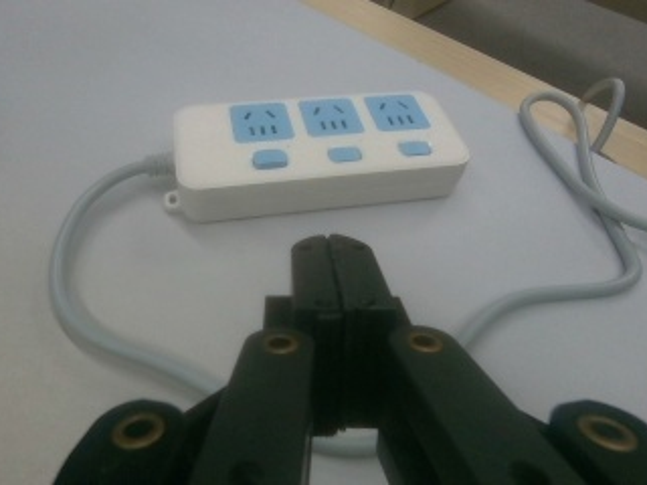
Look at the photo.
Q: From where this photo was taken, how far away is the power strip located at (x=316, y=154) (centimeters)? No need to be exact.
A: 24 centimeters
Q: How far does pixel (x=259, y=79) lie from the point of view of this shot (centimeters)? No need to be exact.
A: 33 centimeters
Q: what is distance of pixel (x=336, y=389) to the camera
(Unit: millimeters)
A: 82 millimeters
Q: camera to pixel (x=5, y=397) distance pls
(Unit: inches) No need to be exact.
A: 7 inches
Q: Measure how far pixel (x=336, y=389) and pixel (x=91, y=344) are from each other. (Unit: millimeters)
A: 155 millimeters
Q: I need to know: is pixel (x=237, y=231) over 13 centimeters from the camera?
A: yes
